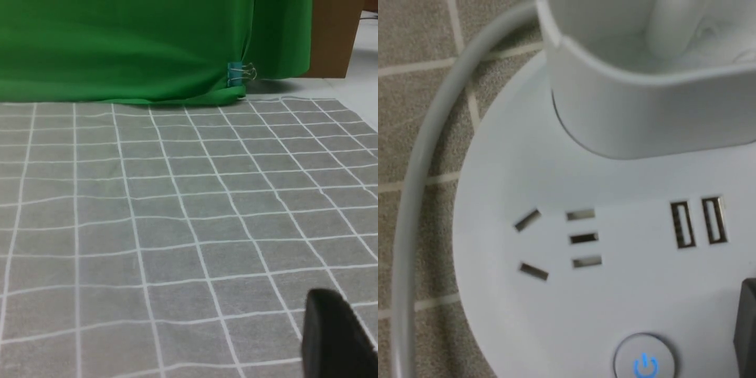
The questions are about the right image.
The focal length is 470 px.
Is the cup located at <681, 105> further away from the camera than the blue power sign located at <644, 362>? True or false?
False
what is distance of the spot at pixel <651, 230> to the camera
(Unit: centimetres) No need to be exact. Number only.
13
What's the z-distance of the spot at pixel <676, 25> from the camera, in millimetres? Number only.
127
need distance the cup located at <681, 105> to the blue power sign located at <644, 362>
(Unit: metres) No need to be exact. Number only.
0.07
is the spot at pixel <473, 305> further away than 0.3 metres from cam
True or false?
False
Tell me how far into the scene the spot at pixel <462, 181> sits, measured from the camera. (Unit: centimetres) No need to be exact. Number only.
13
